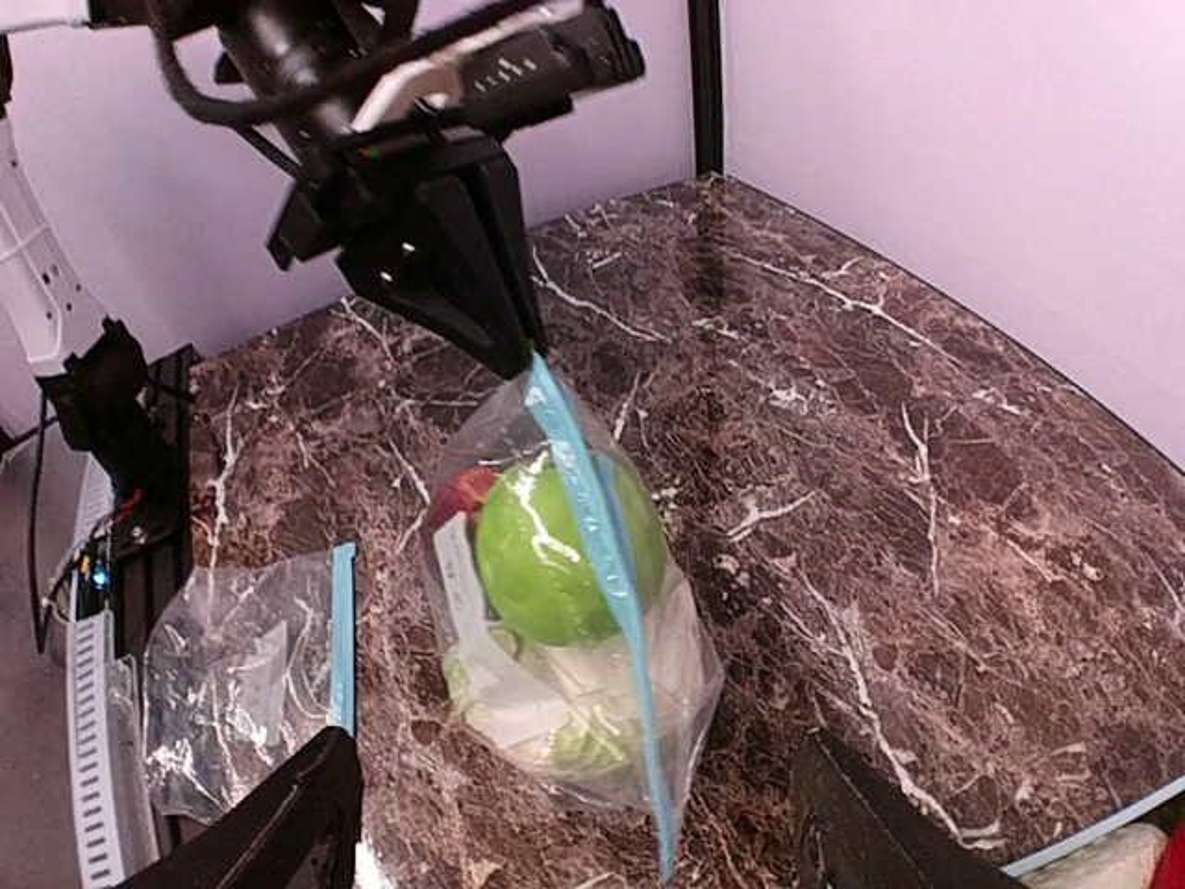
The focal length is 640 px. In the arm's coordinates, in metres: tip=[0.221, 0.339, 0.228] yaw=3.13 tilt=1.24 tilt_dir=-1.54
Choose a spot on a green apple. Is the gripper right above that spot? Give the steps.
Green apple: at (532, 556)
Spot straight below the gripper: (625, 888)
Error right in the image ≈ -0.025 m
Error up in the image ≈ 0.103 m
Image right, in the arm's axes = (cos(yaw), sin(yaw)) = (cos(3.13), sin(3.13)) = (-1.000, 0.012)
Image up, in the arm's axes = (-sin(yaw), cos(yaw)) = (-0.012, -1.000)
Move = error right × image right + error up × image up = -0.025 × (-1.000, 0.012) + 0.103 × (-0.012, -1.000) = (0.024, -0.103) m
New position = tip + move = (0.221, 0.339) + (0.024, -0.103) = (0.245, 0.236) m
Distance to move = √(0.024² + (-0.103)²) = 0.106 m
Lined up (within 0.02 m)? 0.106 ≥ 0.02, so no
